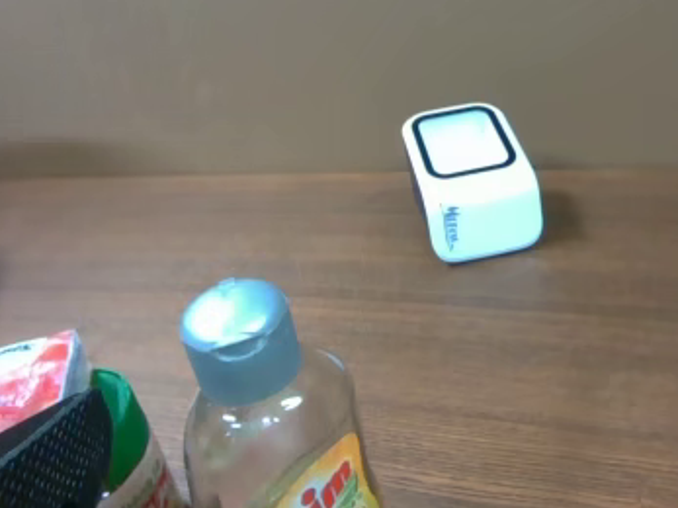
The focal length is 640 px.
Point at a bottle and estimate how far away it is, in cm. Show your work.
Pixel: (280, 479)
Opposite edges: (184, 437), (355, 403)
Apparent size = sqrt((355 - 184)**2 + (437 - 403)**2) = 174 px
Real size ~ 5.3 cm
Distance from the camera = focal length * real size / apparent size = 640 * 5.3 / 174 = 19.5 cm
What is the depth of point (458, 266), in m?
0.494
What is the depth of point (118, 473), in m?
0.255
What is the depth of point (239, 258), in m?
0.556
